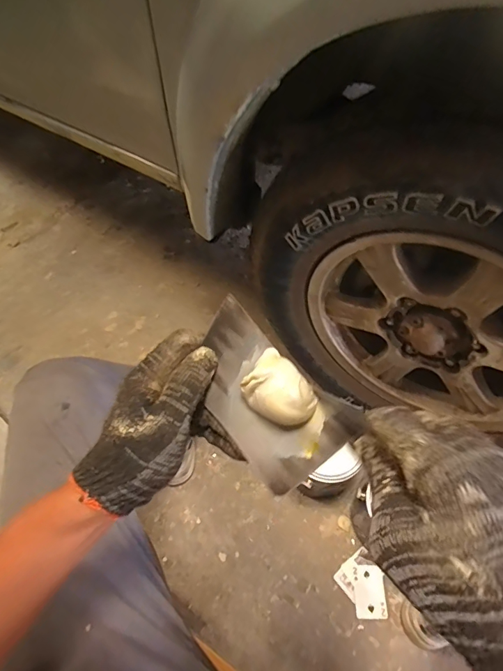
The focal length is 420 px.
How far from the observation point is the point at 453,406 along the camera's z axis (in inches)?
30.87

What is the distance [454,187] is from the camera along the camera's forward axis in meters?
0.44

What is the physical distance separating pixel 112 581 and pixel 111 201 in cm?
111.4

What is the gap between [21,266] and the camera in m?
1.12

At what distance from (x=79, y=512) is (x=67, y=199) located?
48.52 inches

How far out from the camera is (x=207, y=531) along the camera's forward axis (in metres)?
0.82

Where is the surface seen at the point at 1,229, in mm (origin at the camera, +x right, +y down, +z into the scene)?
(-728, -310, 1222)

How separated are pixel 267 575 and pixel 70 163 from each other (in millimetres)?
1299

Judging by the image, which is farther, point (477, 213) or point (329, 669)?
point (329, 669)

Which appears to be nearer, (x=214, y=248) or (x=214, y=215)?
(x=214, y=215)

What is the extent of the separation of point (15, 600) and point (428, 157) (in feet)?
1.73

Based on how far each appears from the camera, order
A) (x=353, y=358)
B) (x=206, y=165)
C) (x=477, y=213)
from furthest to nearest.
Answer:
1. (x=353, y=358)
2. (x=206, y=165)
3. (x=477, y=213)

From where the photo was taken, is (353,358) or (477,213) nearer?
(477,213)

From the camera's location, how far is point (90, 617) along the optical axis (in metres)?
0.39

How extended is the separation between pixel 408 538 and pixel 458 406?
2.118 ft

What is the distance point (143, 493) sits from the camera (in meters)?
0.28

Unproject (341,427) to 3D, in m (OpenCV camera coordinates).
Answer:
(0.061, 0.062, 0.284)

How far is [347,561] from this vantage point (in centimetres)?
80.3

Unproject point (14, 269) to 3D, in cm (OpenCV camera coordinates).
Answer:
(-62.6, -17.4, 110.7)

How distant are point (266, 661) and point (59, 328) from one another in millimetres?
842

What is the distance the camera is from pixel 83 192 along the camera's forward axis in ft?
4.24

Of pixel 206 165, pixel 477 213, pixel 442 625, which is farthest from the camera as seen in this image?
pixel 206 165

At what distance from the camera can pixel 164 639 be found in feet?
1.32
